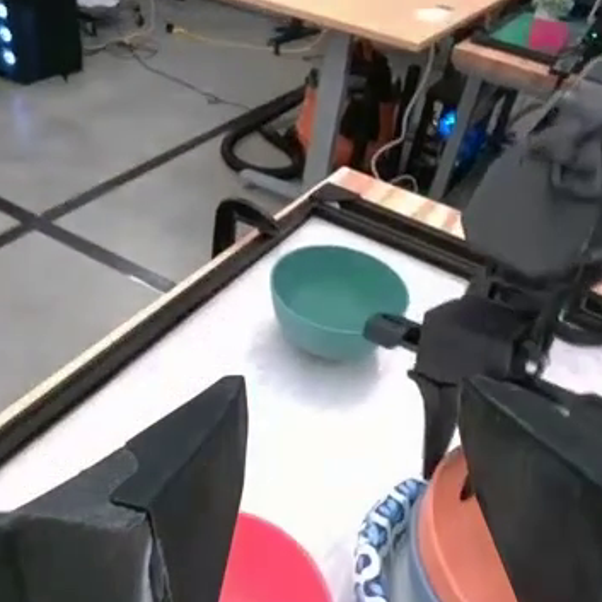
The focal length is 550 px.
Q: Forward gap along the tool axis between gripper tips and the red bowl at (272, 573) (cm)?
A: about 19.7 cm
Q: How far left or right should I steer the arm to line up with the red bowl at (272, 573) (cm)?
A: left 3.1 cm
